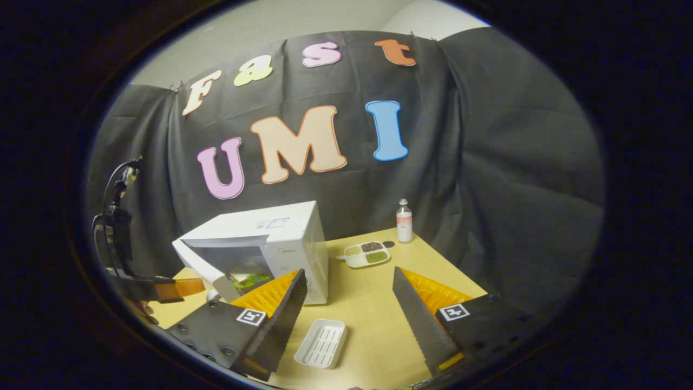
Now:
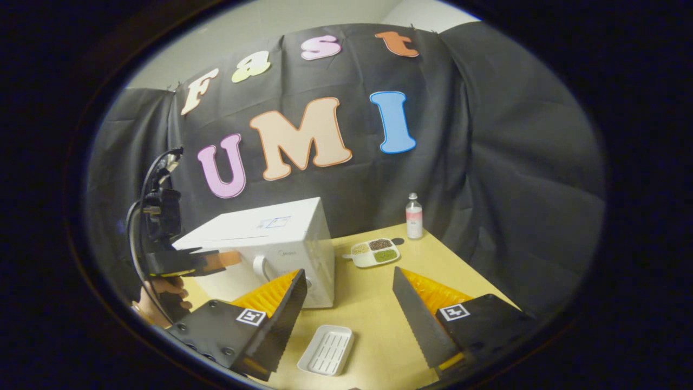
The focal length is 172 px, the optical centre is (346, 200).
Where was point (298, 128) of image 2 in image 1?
[296, 134]
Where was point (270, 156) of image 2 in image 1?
[269, 160]
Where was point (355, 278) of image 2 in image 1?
[347, 277]
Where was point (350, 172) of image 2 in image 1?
[345, 178]
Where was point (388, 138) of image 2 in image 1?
[381, 146]
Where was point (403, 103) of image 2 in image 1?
[397, 112]
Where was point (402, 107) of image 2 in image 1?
[396, 116]
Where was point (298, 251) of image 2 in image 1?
[297, 249]
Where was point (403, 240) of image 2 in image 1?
[393, 243]
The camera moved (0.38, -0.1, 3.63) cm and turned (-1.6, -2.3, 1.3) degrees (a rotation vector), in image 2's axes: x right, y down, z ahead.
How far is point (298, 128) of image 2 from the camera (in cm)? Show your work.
Same point in image 1: (296, 134)
Lens distortion: too large to triangulate
Depth by eye ~ 58.2 cm
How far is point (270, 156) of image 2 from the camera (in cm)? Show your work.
Same point in image 1: (269, 160)
Lens distortion: too large to triangulate
Depth by eye ~ 61.0 cm
